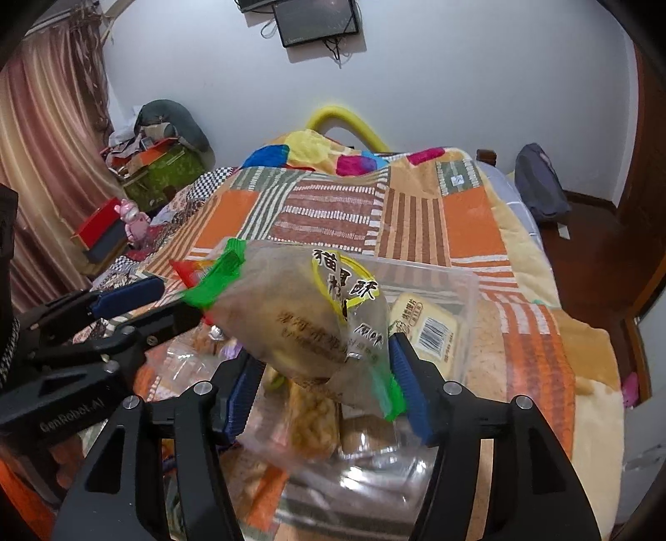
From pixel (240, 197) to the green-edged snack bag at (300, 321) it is 57.6 cm.
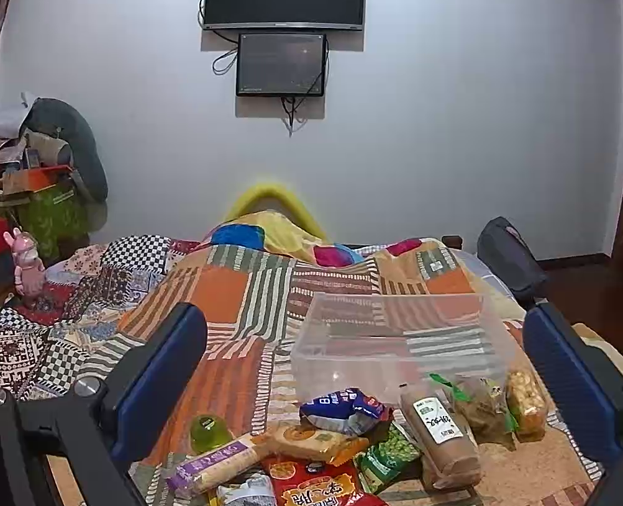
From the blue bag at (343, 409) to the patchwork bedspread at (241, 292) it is 50.8 cm.
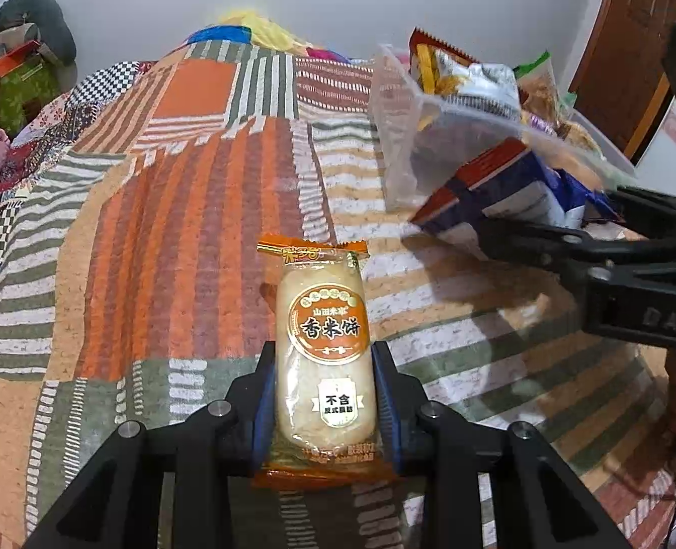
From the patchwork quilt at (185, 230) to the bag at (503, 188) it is 16.3 cm.
